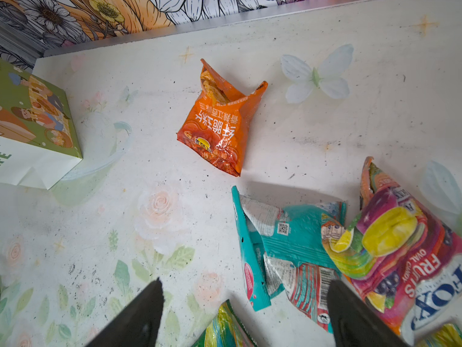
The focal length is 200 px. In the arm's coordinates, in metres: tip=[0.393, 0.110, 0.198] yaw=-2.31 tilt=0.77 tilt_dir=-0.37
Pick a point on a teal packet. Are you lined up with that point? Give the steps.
Teal packet: at (287, 235)
Spot straight below the gripper: (283, 257)
Error right in the picture ~ 0.004 m
Error up in the picture ~ 0.020 m
Picture right, in the arm's axes = (cos(yaw), sin(yaw)) = (cos(-2.31), sin(-2.31)) = (-0.674, -0.739)
Picture up, in the arm's axes = (-sin(yaw), cos(yaw)) = (0.739, -0.674)
Move = error right * picture right + error up * picture up = 0.004 * (-0.674, -0.739) + 0.020 * (0.739, -0.674) = (0.012, -0.016) m
New position = tip + move = (0.393, 0.110) + (0.012, -0.016) = (0.405, 0.094) m
Distance to move = sqrt(0.012**2 + (-0.016)**2) = 0.02000 m
Lined up (within 0.02 m)? 0.02000 >= 0.02, so no
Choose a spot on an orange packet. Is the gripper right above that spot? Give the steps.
Orange packet: at (221, 127)
Spot straight below the gripper: (283, 257)
Error right in the picture ~ -0.077 m
Error up in the picture ~ 0.152 m
Picture right, in the arm's axes = (cos(yaw), sin(yaw)) = (cos(-2.31), sin(-2.31)) = (-0.674, -0.739)
Picture up, in the arm's axes = (-sin(yaw), cos(yaw)) = (0.739, -0.674)
Move = error right * picture right + error up * picture up = -0.077 * (-0.674, -0.739) + 0.152 * (0.739, -0.674) = (0.164, -0.046) m
New position = tip + move = (0.393, 0.110) + (0.164, -0.046) = (0.557, 0.064) m
Distance to move = sqrt(0.164**2 + (-0.046)**2) = 0.170 m
Lined up (within 0.02 m)? 0.170 >= 0.02, so no
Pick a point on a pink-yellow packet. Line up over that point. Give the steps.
Pink-yellow packet: at (407, 251)
Spot straight below the gripper: (283, 257)
Error right in the picture ~ 0.109 m
Error up in the picture ~ 0.008 m
Picture right, in the arm's axes = (cos(yaw), sin(yaw)) = (cos(-2.31), sin(-2.31)) = (-0.674, -0.739)
Picture up, in the arm's axes = (-sin(yaw), cos(yaw)) = (0.739, -0.674)
Move = error right * picture right + error up * picture up = 0.109 * (-0.674, -0.739) + 0.008 * (0.739, -0.674) = (-0.068, -0.086) m
New position = tip + move = (0.393, 0.110) + (-0.068, -0.086) = (0.325, 0.024) m
Distance to move = sqrt((-0.068)**2 + (-0.086)**2) = 0.110 m
Lined up before moving (within 0.02 m)? 0.110 >= 0.02, so no
